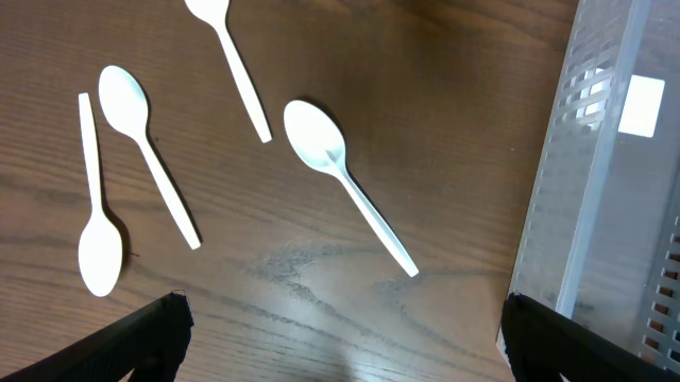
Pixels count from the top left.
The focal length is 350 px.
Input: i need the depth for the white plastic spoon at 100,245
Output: 0.282m from the camera.
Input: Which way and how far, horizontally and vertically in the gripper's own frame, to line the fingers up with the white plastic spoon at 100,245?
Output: Move the gripper 0.199m to the left and 0.092m down.
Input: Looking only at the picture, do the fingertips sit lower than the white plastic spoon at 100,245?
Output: Yes.
